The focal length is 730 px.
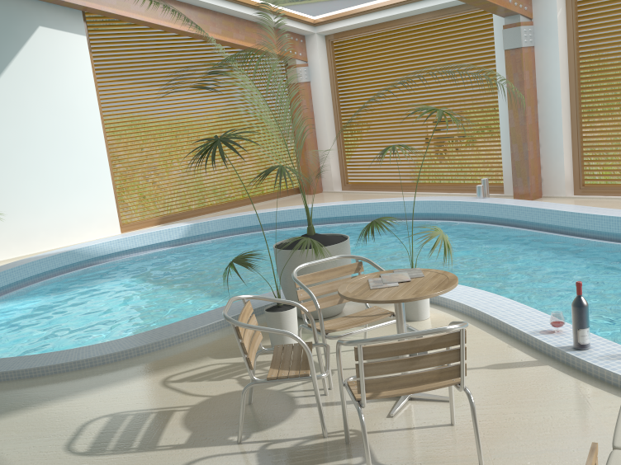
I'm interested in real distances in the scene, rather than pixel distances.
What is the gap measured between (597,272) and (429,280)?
13.2 ft

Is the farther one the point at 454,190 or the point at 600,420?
the point at 454,190

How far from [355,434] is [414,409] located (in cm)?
43

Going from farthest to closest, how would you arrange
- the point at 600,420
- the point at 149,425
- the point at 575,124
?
1. the point at 575,124
2. the point at 149,425
3. the point at 600,420

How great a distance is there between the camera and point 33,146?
447 inches

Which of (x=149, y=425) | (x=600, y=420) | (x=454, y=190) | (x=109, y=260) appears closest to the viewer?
(x=600, y=420)

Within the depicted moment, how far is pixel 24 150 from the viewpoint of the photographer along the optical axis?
37.0 feet

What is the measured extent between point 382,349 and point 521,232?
701 centimetres

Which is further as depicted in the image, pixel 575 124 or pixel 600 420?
pixel 575 124

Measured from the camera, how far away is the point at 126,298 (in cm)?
890

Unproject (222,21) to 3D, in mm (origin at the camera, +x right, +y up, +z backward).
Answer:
(-1555, 3722, -13063)

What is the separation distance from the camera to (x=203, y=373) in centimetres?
523

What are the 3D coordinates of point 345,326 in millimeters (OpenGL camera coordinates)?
(229, -618, -4764)

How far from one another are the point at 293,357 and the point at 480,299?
7.30 ft

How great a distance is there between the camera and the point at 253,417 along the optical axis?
438 centimetres

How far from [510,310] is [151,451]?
9.59 ft

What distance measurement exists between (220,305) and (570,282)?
12.1 ft

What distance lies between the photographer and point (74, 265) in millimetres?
11131

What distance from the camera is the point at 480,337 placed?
531 cm

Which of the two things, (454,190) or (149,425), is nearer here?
(149,425)

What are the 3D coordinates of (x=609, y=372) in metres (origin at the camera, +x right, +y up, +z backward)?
(1.74, -0.81, -4.25)

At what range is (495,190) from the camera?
1188cm

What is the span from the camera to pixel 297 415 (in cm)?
434
